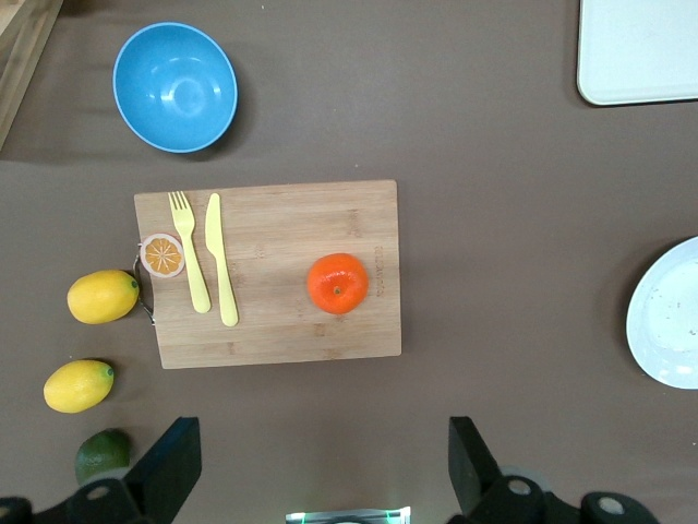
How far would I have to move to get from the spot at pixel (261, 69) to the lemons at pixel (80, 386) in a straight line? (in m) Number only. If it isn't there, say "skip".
0.457
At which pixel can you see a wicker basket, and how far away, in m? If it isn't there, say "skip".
skip
